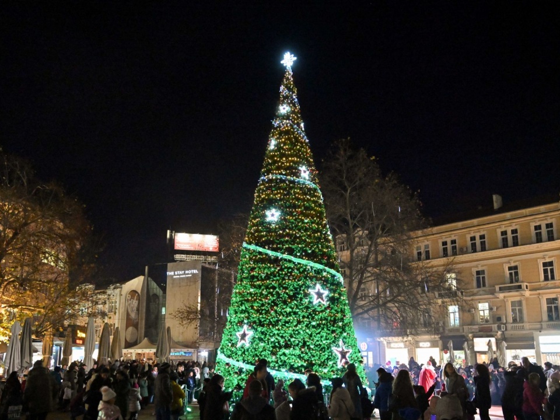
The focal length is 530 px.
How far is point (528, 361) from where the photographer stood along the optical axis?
40.3ft

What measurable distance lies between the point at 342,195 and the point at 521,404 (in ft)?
52.7

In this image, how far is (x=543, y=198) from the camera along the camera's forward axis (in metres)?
42.4

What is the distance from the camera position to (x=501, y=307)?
41.4 metres

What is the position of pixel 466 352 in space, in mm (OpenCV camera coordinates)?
(14417, 10945, 40969)

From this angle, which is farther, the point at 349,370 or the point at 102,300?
the point at 102,300

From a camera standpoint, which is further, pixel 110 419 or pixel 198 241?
pixel 198 241

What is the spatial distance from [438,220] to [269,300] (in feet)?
125

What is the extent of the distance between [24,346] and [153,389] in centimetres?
464

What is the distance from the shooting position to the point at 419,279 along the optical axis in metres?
25.2

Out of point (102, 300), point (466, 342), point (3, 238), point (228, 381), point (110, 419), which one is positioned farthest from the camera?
point (466, 342)

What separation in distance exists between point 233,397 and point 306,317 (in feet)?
8.84

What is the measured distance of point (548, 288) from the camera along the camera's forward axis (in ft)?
129

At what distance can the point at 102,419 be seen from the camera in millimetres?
7671

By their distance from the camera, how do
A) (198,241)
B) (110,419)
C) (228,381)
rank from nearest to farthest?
(110,419)
(228,381)
(198,241)

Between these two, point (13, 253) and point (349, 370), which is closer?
point (349, 370)

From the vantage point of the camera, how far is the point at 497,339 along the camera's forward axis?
40027 millimetres

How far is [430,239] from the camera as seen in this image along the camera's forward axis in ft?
156

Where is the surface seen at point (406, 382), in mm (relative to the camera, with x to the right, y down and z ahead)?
(1953, 2660, 8193)

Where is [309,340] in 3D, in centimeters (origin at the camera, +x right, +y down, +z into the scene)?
(74, 325, 1331)

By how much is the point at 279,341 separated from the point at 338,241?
1381 cm

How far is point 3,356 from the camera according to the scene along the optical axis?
2992 centimetres

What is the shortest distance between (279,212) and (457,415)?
26.1 feet
